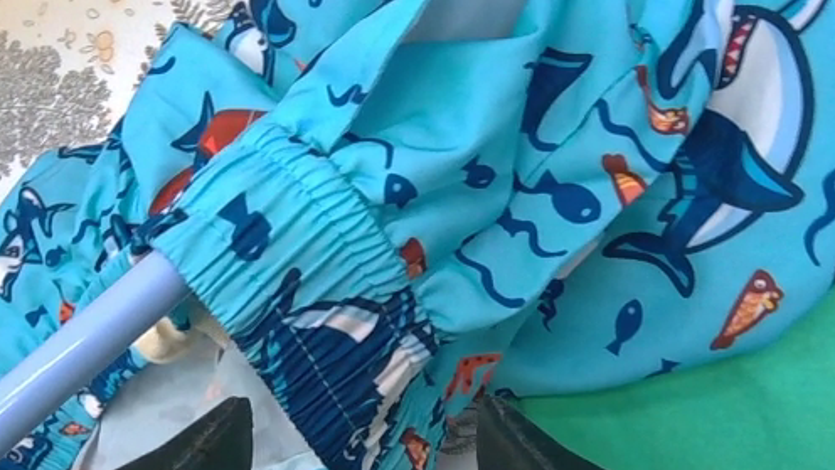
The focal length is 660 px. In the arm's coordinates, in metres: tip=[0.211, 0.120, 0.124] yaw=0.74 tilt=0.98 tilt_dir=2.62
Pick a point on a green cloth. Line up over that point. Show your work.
Green cloth: pixel (778, 442)
Going straight down, the gripper lands at: (363, 412)
Offset right in the picture ≈ 0.091 m
Offset up in the picture ≈ -0.013 m
Picture right, in the arm's axes = (cos(yaw), sin(yaw)) = (cos(0.74), sin(0.74)) = (0.738, 0.674)
Picture up, in the arm's axes = (-sin(yaw), cos(yaw)) = (-0.674, 0.738)
Move = offset right × picture right + offset up × picture up = 0.091 × (0.738, 0.674) + (-0.013) × (-0.674, 0.738) = (0.076, 0.052) m
Target = tip + move = (0.211, 0.120) + (0.076, 0.052) = (0.287, 0.172) m
Distance to move = √(0.076² + 0.052²) = 0.092 m
Lined up before moving (within 0.02 m)? 0.092 ≥ 0.02, so no
